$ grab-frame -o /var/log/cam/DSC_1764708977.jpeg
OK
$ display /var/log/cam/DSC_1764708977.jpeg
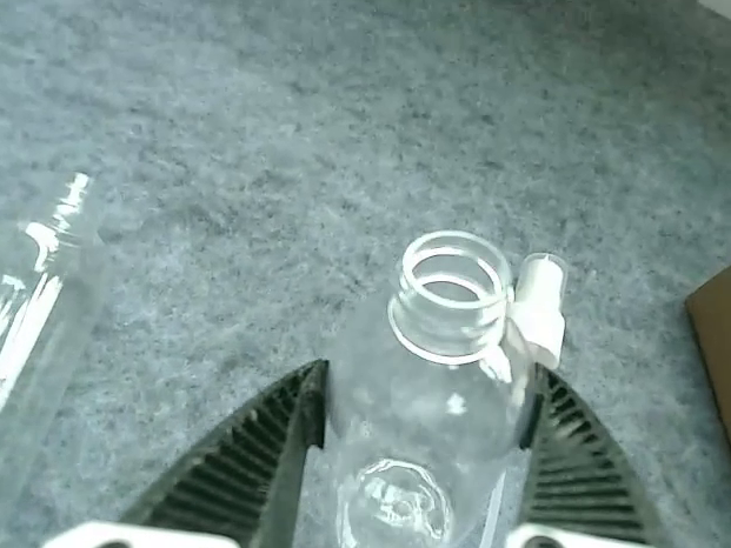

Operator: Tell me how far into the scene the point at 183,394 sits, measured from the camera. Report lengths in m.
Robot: 0.171 metres
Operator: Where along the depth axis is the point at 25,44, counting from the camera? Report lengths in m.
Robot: 0.229 metres
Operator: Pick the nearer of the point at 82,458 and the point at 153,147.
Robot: the point at 82,458
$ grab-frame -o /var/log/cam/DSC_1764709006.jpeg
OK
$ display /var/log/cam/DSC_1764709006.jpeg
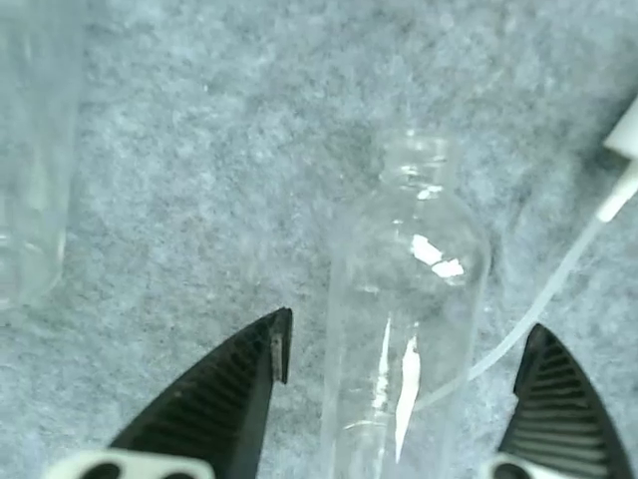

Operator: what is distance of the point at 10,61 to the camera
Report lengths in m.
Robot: 0.121 metres
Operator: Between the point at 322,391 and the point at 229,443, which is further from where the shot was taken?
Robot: the point at 322,391
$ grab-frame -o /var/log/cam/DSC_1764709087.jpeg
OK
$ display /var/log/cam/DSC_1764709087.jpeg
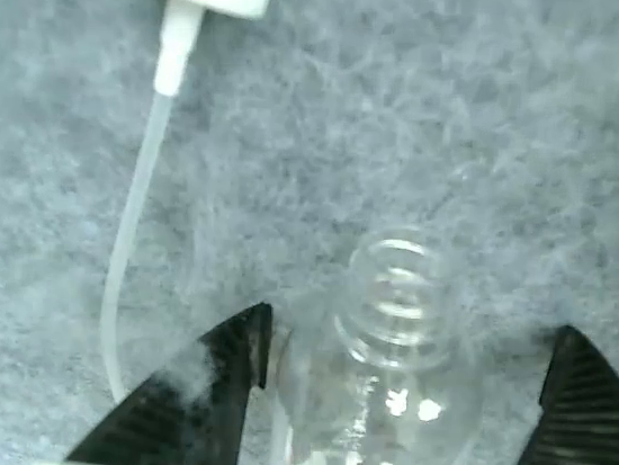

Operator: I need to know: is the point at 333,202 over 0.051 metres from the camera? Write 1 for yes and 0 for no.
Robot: 1
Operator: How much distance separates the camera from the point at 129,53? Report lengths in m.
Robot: 0.094 metres
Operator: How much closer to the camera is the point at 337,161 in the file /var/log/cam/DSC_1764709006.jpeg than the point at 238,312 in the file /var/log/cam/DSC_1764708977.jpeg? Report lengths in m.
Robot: 0.058 metres
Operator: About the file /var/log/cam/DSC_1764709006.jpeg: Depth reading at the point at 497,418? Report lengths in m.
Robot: 0.164 metres
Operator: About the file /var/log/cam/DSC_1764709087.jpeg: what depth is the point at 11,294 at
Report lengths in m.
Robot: 0.129 metres
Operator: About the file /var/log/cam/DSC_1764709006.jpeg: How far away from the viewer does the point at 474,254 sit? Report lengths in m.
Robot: 0.139 metres
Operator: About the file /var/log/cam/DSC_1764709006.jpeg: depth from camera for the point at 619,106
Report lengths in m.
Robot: 0.121 metres
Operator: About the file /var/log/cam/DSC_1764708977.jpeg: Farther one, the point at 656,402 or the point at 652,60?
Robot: the point at 652,60
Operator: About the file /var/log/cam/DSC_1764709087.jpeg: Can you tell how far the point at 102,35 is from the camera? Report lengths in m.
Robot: 0.092 metres
